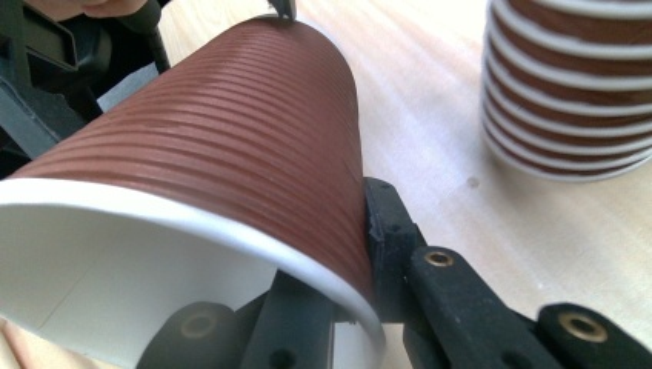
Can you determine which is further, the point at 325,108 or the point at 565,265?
the point at 565,265

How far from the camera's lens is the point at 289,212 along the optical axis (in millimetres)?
63

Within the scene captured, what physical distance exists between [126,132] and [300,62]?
0.239ft

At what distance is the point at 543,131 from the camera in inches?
5.80

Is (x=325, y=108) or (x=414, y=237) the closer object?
(x=414, y=237)

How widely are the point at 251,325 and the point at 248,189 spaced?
0.024 metres

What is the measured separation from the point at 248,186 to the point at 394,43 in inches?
9.17

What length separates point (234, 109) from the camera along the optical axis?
74 mm

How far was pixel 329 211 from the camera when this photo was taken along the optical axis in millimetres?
72

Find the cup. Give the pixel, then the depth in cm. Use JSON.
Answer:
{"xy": [232, 146], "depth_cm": 6.5}

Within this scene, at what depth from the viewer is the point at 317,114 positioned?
0.094 metres

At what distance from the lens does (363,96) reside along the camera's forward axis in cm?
24.4

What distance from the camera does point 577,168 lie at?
16.0 centimetres

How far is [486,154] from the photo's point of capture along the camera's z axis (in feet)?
0.633

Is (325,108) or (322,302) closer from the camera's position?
(322,302)

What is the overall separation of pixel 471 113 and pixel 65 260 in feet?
0.694

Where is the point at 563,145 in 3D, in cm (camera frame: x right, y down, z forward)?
(10.7, -1.7, 14.9)

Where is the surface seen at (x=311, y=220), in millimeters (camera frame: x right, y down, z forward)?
(-3, 7, 66)
